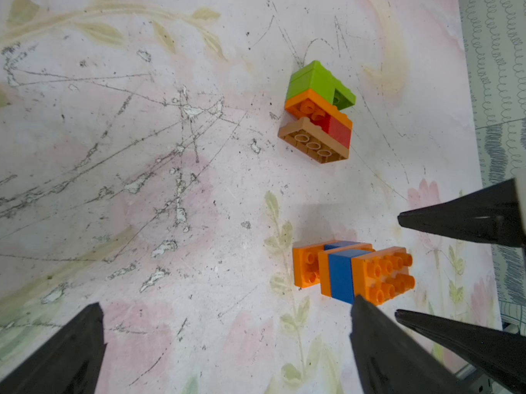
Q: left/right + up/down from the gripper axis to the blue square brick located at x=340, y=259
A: To line the gripper up with the blue square brick located at x=340, y=259 in its own frame, it should move 8.6 centimetres to the right and 5.8 centimetres down.
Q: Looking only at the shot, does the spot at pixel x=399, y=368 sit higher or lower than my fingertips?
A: The spot at pixel x=399, y=368 is lower in the shot.
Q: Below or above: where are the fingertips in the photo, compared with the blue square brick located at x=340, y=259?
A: The fingertips appear below the blue square brick located at x=340, y=259 in the photo.
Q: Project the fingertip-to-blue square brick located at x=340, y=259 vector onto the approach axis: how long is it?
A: 8.7 centimetres ahead.
